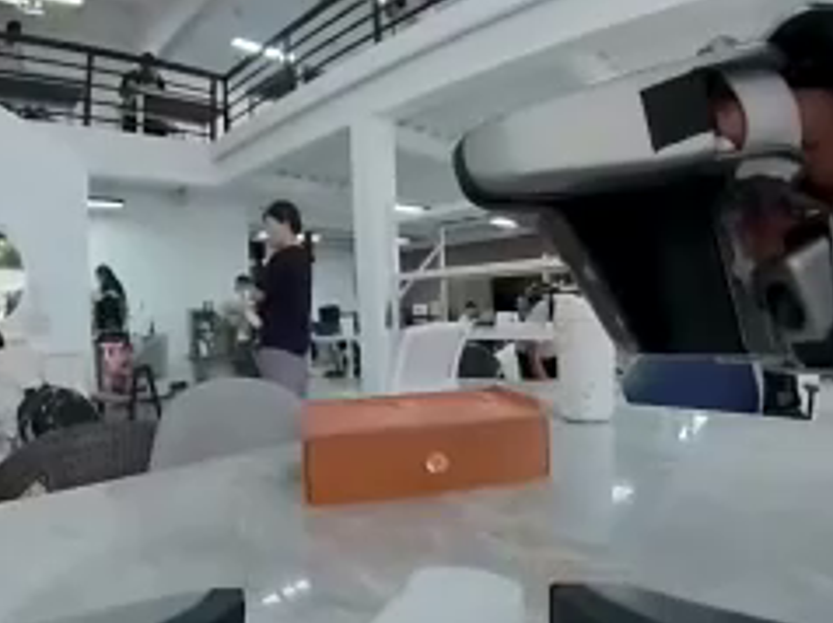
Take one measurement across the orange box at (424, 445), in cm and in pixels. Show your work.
Physical size ≈ 23.5 cm
Edge pixels: (306, 455), (547, 436)
Apparent size = √((547 − 306)² + (455 − 436)²) = 242 px
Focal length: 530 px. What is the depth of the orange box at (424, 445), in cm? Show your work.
Distance from the camera = focal length × physical size / apparent size = 530 × 23.5 / 242 = 51.5 cm
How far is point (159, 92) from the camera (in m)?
5.204
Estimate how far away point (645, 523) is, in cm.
39.3
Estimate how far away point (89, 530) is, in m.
0.413
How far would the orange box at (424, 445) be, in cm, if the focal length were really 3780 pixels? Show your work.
Distance from the camera = focal length × physical size / apparent size = 3780 × 23.5 / 242 = 367.1 cm
